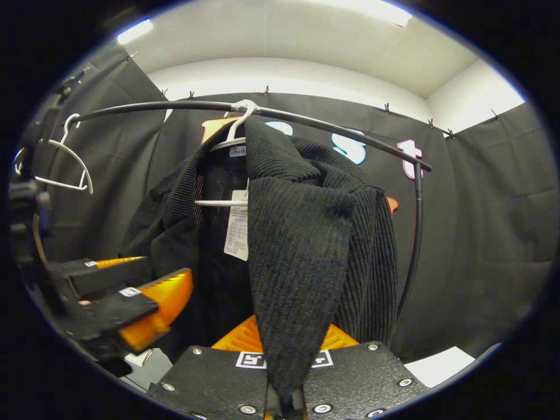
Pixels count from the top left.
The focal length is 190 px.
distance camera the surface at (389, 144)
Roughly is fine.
888 mm
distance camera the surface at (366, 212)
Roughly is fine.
131 mm
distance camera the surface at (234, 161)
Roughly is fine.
263 mm
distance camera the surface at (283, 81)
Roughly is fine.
1116 mm
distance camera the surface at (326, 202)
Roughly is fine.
109 mm
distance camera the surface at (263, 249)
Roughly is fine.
100 mm
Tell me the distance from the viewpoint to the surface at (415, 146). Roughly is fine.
872 mm
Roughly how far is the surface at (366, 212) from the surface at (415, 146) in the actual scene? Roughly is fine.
1163 mm
